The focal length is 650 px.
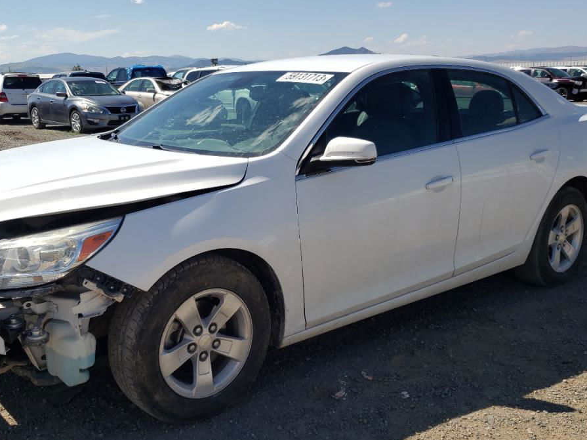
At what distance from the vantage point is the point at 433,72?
4.17 m

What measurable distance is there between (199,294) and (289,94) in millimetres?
1395

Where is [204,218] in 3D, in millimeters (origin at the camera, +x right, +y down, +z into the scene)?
(-410, -6, 2965)

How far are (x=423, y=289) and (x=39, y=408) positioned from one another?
231cm

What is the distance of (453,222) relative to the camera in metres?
4.02

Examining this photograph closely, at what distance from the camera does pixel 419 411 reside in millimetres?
3340

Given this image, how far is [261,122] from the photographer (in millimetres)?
3633

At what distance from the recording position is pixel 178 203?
2.96 metres

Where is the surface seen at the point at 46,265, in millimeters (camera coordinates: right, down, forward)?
(-1049, 192, 2686)

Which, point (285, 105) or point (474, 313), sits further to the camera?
point (474, 313)

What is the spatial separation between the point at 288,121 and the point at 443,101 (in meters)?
1.15

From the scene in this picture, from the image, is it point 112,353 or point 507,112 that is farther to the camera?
point 507,112

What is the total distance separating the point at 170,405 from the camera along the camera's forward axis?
3005mm

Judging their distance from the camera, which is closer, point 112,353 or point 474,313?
point 112,353

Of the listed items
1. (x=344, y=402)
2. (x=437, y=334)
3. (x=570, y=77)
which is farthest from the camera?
(x=570, y=77)

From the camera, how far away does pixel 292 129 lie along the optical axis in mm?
3465

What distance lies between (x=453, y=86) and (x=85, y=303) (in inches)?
107

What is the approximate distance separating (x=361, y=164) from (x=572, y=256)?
2.61 m

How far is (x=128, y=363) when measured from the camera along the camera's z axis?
9.33 ft

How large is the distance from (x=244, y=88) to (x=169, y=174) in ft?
3.86

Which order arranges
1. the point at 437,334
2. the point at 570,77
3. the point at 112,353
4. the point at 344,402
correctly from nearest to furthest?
the point at 112,353, the point at 344,402, the point at 437,334, the point at 570,77

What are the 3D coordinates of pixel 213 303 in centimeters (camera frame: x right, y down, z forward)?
(-39, 41, 314)

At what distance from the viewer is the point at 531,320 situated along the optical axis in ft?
14.8
